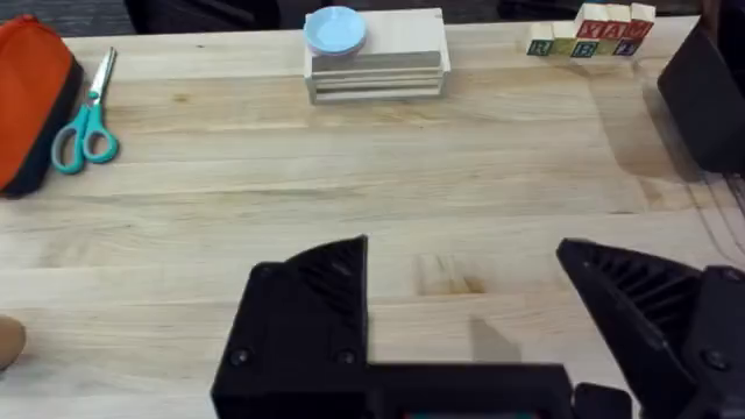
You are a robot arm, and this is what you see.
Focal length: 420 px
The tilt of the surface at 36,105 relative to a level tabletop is 62°.
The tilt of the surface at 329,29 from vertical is 88°.
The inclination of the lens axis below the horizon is 65°.
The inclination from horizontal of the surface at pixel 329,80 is 80°.
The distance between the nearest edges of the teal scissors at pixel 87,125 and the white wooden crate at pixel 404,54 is 0.25 m.
